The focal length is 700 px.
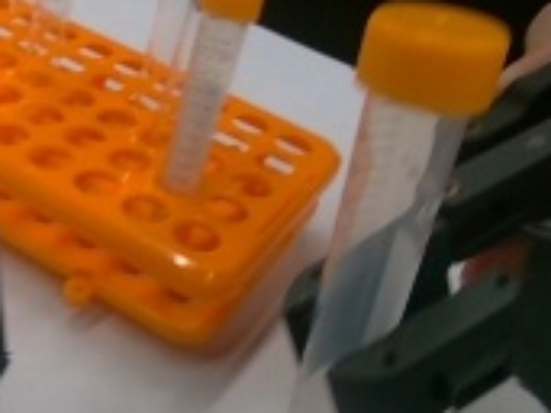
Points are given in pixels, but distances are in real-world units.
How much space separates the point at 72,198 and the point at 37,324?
53mm

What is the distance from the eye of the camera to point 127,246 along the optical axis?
0.246 m

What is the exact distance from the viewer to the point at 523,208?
0.167m

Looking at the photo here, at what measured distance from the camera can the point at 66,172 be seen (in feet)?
0.859

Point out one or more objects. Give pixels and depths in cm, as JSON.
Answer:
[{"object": "orange-capped tube", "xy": [381, 243], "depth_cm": 12.2}]

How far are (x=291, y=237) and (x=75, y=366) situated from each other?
0.107m

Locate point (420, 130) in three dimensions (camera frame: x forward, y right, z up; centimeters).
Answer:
(11.3, 2.2, 1.2)

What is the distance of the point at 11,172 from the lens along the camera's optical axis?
257 mm

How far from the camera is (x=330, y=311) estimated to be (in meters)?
0.131

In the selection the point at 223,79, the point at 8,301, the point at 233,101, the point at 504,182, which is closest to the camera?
the point at 504,182

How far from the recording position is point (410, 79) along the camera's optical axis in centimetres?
11.0

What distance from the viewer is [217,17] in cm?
23.0

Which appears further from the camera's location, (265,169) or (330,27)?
(330,27)

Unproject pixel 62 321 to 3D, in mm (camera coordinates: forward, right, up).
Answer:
(266, -84, -45)

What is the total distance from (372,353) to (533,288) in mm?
45

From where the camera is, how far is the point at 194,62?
0.242 m

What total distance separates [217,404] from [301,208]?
88 mm

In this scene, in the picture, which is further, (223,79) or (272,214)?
(272,214)
